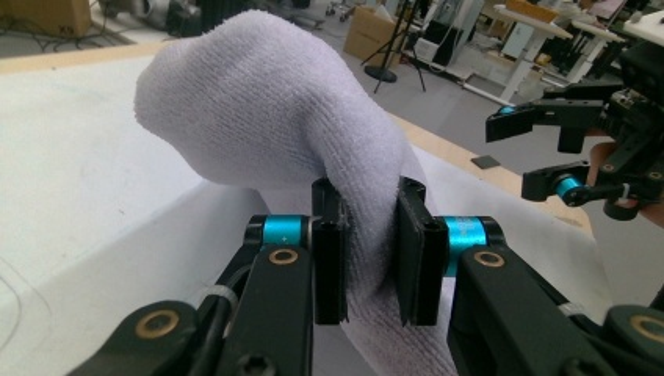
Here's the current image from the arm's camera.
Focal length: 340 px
### From where this photo was taken, how far away is pixel (88, 223) (centimetres)? Leave out the unit.
19.2

### Which sits closer to the camera, pixel (99, 165) or pixel (332, 143), in this frame?
pixel (332, 143)

### Farther one, pixel (99, 309) or the towel @ (267, 118)?
pixel (99, 309)

### Could you estimate how far pixel (354, 270) is from the camera (centimetres)? Leave out the unit.
9.2

